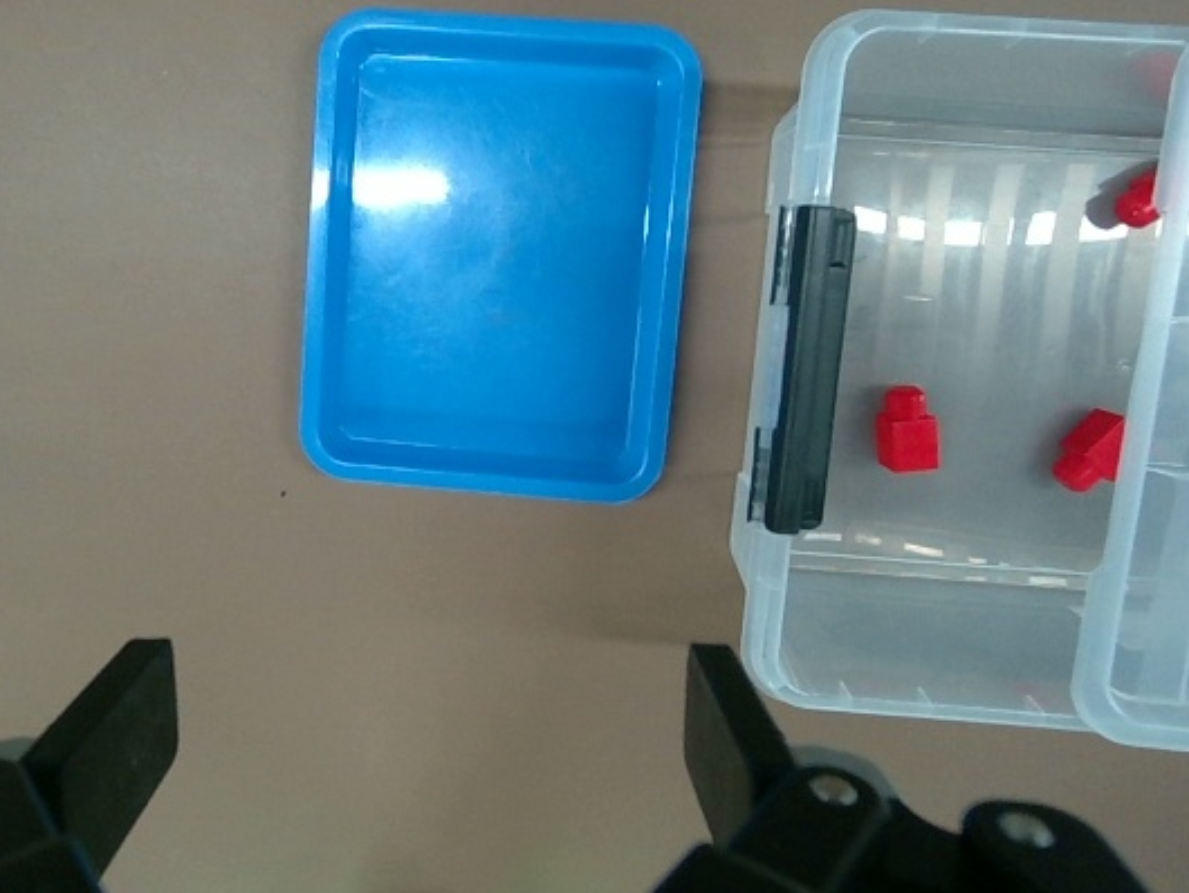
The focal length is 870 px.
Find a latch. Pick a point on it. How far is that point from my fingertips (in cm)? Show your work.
Where the fingertips would meet: at (430, 695), depth ≈ 16.4 cm
Latch: at (797, 371), depth ≈ 46.4 cm
Ahead = object depth - fingertip depth = 46.4 - 16.4 = 30.0 cm
Right of the fingertips ≈ 17.7 cm
Down from the fingertips ≈ -6.0 cm
Straight-line distance = √(ahead² + right² + down²) = √(30.0² + 17.7² + (-6.0)²) = 35.3 cm
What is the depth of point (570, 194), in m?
0.627
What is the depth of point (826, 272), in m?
0.458
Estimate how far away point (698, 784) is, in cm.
14.1
